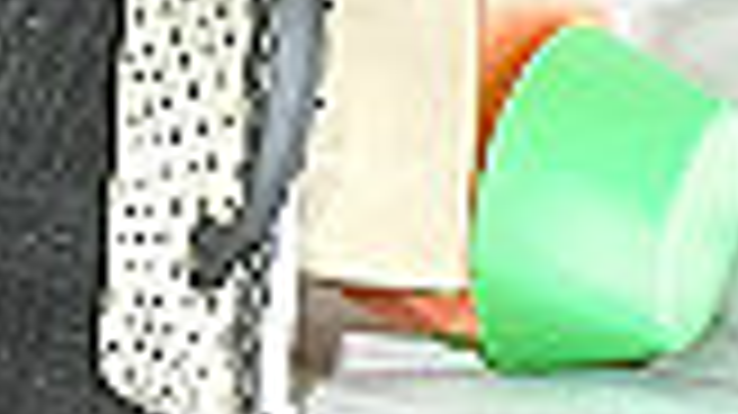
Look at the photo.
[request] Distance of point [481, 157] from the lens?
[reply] 44.2 cm
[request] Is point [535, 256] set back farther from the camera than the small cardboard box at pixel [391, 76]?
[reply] yes
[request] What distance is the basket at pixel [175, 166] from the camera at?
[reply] 35.2 cm
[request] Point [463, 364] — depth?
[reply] 50.4 cm
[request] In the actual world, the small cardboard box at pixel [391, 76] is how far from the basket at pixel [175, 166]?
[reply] 10.2 cm
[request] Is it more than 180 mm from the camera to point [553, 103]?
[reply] yes
